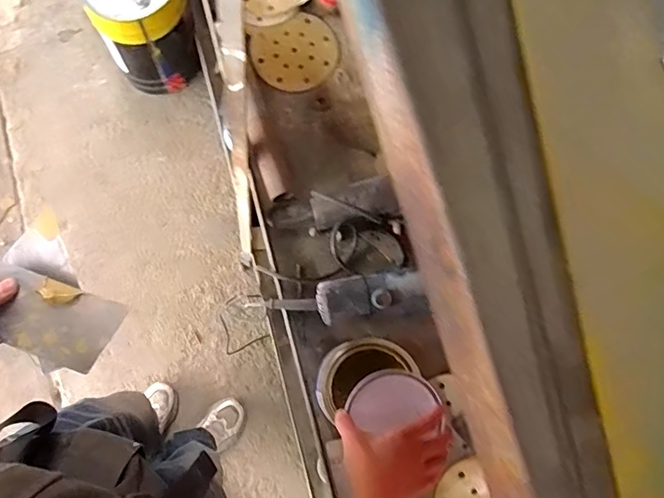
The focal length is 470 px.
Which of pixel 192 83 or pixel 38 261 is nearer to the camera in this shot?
pixel 38 261

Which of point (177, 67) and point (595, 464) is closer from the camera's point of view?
point (595, 464)

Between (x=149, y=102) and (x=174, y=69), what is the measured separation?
6.91 inches

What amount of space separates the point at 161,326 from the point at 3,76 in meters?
1.007

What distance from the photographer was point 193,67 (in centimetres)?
147.3

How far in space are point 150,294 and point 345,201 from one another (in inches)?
35.66

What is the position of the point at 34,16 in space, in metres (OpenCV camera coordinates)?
(-1.038, -0.806, 1.581)

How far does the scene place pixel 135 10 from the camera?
1.195m

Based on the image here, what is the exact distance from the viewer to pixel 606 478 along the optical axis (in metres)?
0.158

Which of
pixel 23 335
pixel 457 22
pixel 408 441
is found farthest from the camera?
pixel 408 441

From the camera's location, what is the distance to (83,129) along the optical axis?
147.3 centimetres

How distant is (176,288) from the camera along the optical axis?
1.379 m

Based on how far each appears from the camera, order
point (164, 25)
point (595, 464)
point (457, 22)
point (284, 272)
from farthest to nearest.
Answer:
point (164, 25)
point (284, 272)
point (457, 22)
point (595, 464)

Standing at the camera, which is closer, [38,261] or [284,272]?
[38,261]

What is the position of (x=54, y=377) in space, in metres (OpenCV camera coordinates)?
(-0.825, 0.380, 1.258)

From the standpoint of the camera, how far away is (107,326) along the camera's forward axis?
15.14 inches

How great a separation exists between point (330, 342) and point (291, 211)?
0.211m

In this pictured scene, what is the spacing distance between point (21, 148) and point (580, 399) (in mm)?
1727

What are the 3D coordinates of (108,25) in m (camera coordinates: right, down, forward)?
(-0.592, -0.582, 1.216)

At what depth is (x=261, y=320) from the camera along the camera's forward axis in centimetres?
137.0

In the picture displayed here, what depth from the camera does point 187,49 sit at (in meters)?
1.394

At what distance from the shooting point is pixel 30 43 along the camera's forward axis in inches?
60.64

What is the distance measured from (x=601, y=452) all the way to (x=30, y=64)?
188.1cm
